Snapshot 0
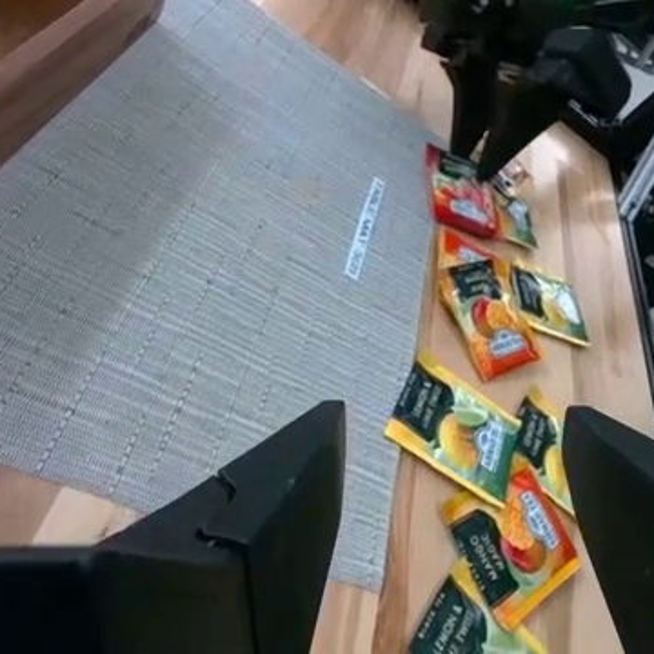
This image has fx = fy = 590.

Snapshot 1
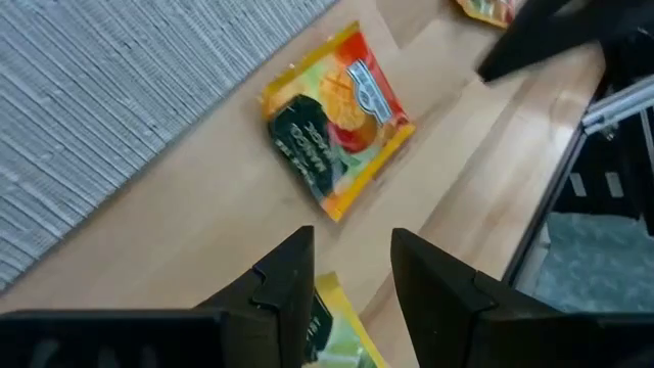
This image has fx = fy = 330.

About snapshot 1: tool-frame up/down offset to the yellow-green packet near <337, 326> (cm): down: 6.1
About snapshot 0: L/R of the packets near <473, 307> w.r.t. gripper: right
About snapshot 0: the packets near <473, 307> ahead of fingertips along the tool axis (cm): 26.8
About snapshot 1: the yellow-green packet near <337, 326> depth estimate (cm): 15.7
